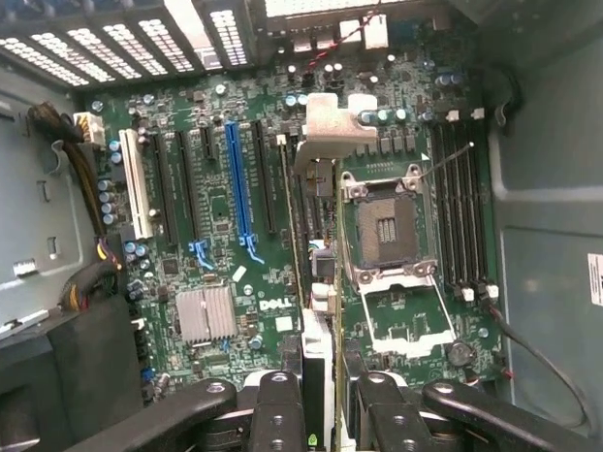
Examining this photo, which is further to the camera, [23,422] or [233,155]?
[233,155]

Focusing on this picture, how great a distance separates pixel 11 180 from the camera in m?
0.224

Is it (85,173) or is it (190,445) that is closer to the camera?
(190,445)

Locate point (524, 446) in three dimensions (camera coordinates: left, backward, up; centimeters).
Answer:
(-4.7, -7.9, -4.6)

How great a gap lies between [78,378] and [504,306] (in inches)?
12.64

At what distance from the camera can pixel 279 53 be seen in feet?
0.999

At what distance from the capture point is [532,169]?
272mm

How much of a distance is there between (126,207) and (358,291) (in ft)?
0.669

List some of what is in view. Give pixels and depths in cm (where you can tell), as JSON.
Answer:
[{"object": "CPU socket", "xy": [386, 230], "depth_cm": 31.8}, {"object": "heatsink", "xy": [205, 313], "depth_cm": 31.0}, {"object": "gpu", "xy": [319, 276]}]

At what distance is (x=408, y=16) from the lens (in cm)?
29.5

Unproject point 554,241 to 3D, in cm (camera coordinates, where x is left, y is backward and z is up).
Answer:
(-16.9, -25.5, -1.0)

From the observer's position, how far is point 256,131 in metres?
0.301

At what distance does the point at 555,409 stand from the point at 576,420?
2.2cm

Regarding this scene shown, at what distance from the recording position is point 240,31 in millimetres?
241

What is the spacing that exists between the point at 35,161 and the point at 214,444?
24.0cm

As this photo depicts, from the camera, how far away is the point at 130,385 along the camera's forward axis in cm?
28.0

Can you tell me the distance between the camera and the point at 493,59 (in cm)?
29.7

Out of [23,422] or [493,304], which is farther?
[493,304]
